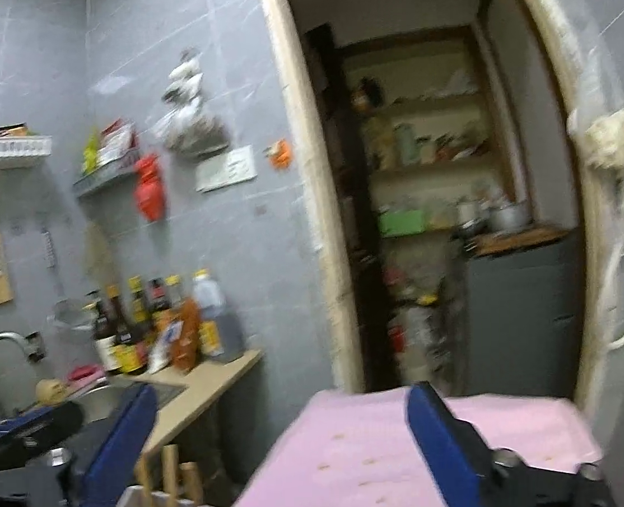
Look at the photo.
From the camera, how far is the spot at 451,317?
1465 mm
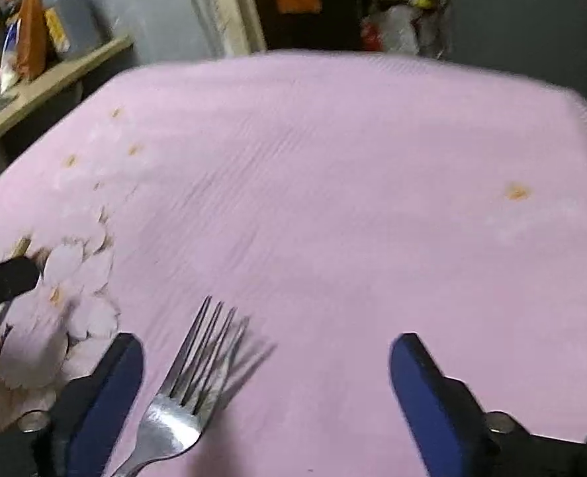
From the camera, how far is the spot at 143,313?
175 mm
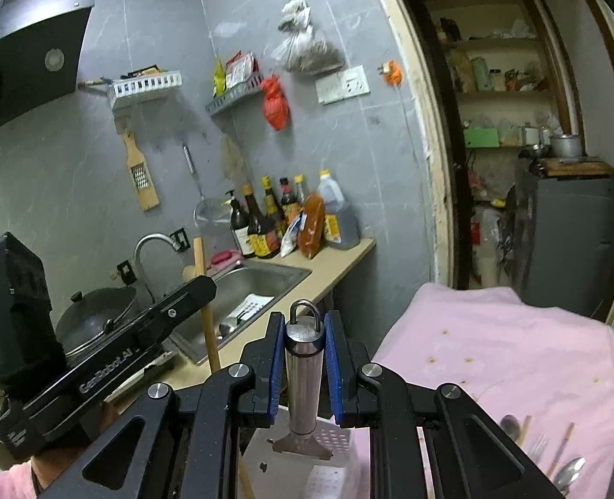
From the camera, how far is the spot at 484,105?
1354 mm
